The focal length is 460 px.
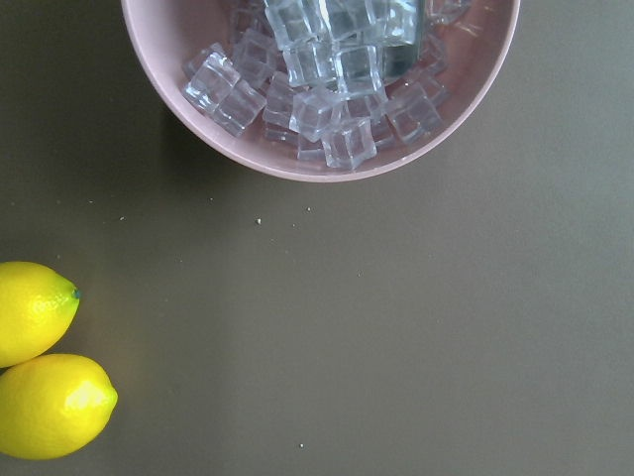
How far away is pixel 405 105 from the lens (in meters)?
0.265

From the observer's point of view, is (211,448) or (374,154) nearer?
(374,154)

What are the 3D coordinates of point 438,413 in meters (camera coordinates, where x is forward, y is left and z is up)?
(0.361, -0.095, -0.139)

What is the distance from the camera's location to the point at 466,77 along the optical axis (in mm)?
261

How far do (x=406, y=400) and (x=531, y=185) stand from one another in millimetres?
190

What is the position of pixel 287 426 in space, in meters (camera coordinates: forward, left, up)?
(0.358, 0.024, -0.149)

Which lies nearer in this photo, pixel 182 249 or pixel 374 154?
pixel 374 154

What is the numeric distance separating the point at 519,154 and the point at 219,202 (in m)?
0.225

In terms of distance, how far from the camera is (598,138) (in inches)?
13.44

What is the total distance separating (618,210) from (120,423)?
0.415 m

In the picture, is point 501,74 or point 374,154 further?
point 501,74

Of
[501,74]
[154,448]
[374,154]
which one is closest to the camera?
[374,154]

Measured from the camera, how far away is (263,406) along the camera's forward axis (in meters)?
0.355

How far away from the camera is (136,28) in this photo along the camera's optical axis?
0.750 ft

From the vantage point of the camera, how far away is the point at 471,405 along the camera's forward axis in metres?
0.362

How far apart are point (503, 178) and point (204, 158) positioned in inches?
8.71

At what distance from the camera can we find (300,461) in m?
0.361

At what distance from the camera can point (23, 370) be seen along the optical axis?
30.0 cm

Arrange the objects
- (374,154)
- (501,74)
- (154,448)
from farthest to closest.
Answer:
(154,448), (501,74), (374,154)

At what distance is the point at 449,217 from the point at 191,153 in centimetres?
19.5

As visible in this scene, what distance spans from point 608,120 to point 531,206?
85mm

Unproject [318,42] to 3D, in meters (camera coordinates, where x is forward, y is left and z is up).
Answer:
(0.244, 0.000, 0.103)

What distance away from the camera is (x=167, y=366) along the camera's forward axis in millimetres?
348
